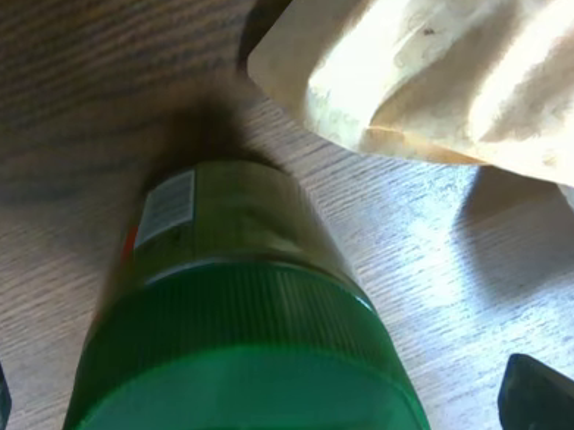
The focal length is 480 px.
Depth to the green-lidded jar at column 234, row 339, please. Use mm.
71 mm
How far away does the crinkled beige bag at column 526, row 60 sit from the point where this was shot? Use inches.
4.3 in
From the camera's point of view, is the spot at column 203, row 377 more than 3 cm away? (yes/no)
Yes
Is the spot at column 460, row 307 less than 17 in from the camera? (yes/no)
Yes
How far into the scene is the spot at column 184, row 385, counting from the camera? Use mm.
70 mm
